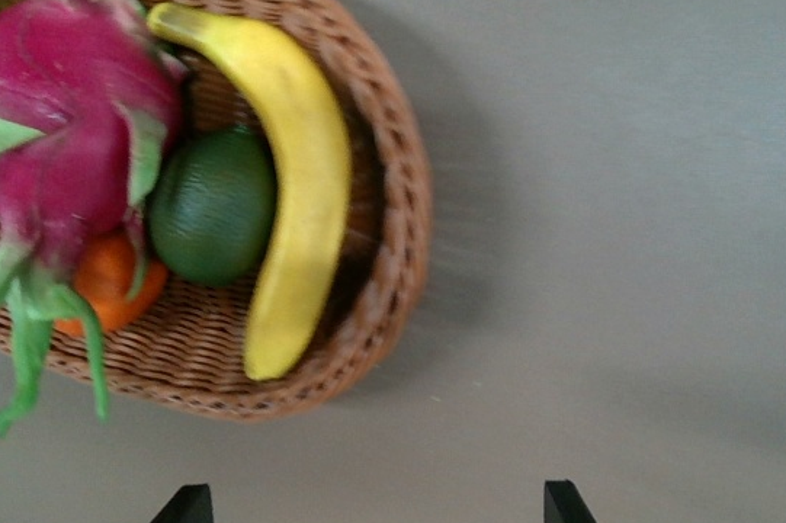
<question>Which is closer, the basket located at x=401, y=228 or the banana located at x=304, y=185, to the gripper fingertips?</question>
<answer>The basket.</answer>
